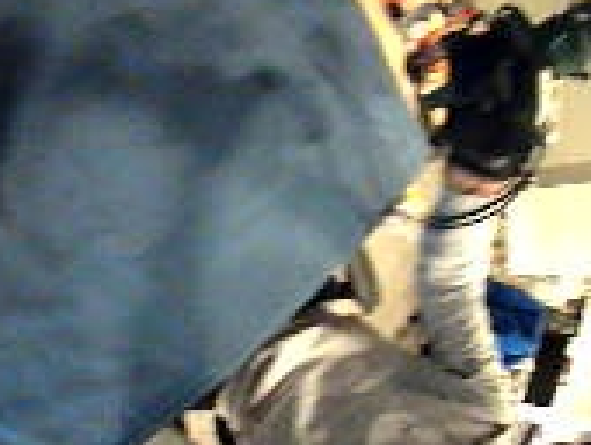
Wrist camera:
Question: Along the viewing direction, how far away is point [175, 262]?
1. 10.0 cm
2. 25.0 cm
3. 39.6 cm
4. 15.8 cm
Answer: 2. 25.0 cm

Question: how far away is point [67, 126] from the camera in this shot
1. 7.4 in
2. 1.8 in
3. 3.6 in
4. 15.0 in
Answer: 1. 7.4 in

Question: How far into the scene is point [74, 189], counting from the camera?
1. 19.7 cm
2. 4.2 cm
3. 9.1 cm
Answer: 1. 19.7 cm

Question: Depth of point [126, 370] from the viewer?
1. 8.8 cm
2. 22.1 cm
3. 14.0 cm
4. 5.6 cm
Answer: 2. 22.1 cm

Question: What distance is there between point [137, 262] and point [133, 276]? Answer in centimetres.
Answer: 1.4 cm

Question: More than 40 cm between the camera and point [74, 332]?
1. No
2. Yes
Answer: 1. No

